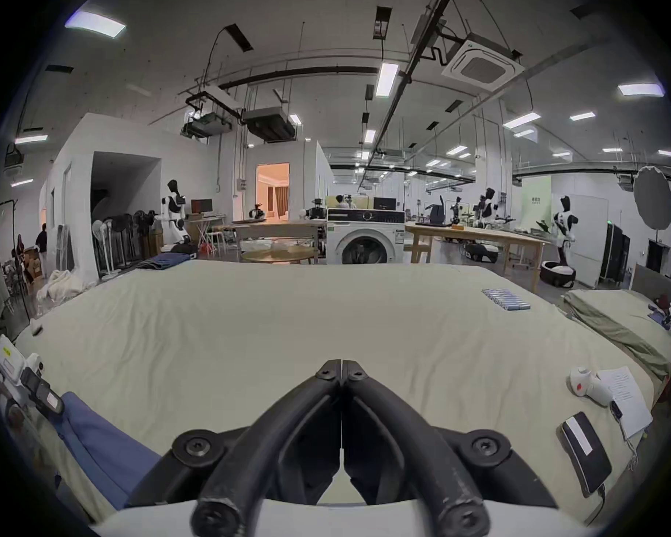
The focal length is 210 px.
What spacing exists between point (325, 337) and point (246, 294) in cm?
35.6

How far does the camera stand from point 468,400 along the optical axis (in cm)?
24.5

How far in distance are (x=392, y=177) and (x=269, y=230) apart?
287.47 inches

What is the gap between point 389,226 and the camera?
4.878 ft

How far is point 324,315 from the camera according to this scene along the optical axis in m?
0.539

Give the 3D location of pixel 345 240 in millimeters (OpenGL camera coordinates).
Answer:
(71, 212, -1541)

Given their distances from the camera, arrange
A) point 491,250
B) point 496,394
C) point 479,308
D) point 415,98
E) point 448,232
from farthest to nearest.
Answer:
point 415,98, point 491,250, point 448,232, point 479,308, point 496,394

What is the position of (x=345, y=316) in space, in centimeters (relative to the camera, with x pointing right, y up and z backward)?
(2.7, -12.6, -53.5)

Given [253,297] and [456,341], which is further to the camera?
[253,297]

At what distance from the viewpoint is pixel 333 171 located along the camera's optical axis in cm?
771.9

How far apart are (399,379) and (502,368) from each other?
0.225 m

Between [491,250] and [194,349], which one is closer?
[194,349]

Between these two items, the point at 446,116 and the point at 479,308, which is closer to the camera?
the point at 479,308

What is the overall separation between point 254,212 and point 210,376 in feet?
12.000

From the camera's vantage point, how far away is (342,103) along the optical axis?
6.392 m

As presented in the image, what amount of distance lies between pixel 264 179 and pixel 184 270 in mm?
6329

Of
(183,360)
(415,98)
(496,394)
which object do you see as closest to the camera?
(496,394)

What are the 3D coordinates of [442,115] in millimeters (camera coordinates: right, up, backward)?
(4395, 6385, -6341)

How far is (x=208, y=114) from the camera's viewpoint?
148.53 inches

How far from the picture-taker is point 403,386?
30.0 cm

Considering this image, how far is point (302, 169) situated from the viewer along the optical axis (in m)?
5.980

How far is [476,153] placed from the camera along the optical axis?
518.4cm

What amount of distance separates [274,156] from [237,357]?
688.8 cm
